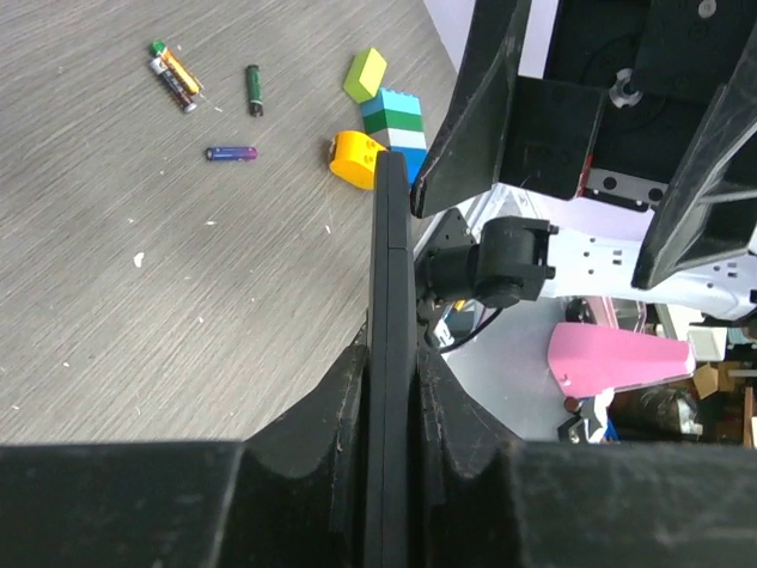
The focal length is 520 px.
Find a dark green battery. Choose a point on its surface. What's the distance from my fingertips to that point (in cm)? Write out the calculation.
Where the fingertips would meet: pixel (387, 352), depth ≈ 14.9 cm
Dark green battery: pixel (255, 102), depth ≈ 44.1 cm
Ahead = object depth - fingertip depth = 44.1 - 14.9 = 29.2 cm
Right of the fingertips ≈ -11.9 cm
Down from the fingertips ≈ -17.8 cm
Straight-line distance = √(ahead² + right² + down²) = √(29.2² + (-11.9)² + (-17.8)²) = 36.2 cm
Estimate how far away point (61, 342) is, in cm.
32.0
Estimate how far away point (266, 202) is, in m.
0.449
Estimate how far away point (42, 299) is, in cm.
31.4
